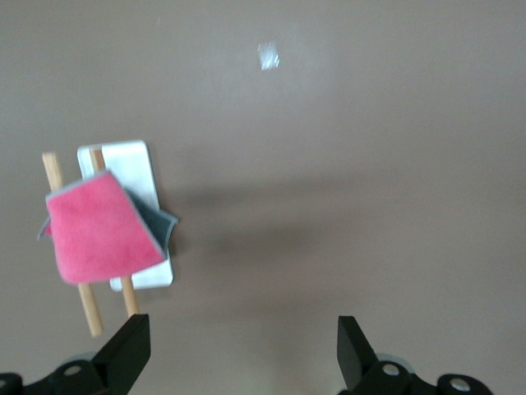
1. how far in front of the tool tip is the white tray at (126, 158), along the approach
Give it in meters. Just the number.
0.334
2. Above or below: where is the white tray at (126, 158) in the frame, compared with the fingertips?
above
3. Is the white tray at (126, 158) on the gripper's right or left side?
left
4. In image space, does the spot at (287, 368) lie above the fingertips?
no
